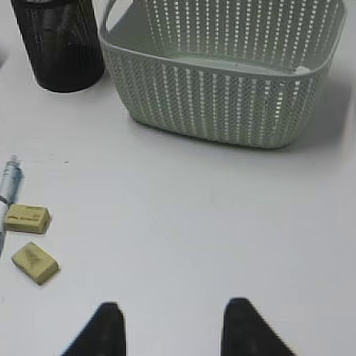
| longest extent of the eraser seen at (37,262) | 35 mm |
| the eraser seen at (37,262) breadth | 22 mm |
